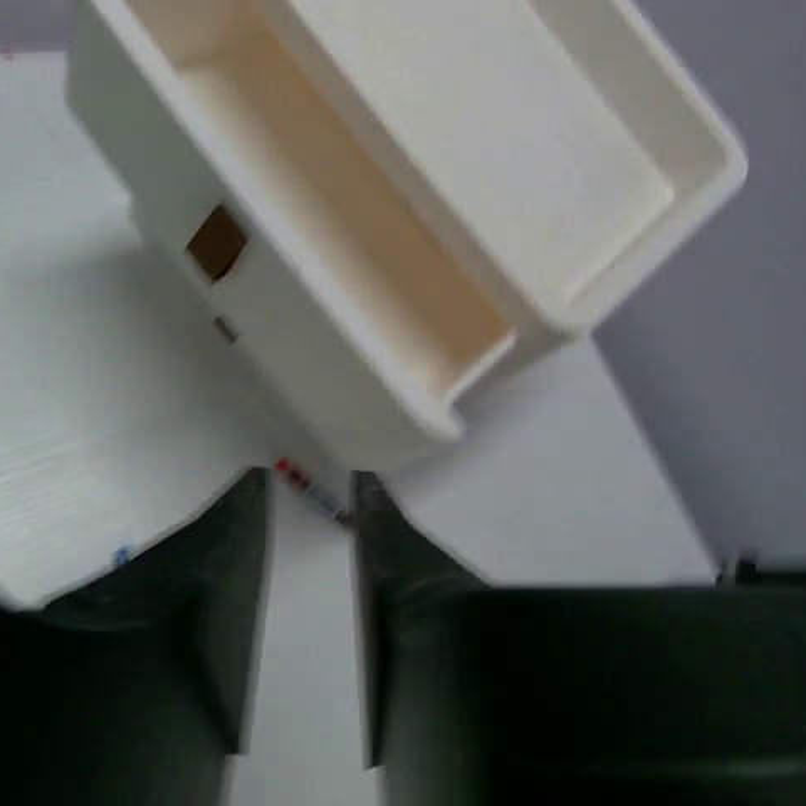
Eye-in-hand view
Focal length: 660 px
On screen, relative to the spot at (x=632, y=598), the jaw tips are higher.
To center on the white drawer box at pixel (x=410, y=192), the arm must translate right.
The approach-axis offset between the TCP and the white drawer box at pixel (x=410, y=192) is 7.4 in.
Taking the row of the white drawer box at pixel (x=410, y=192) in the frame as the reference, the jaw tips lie below it.
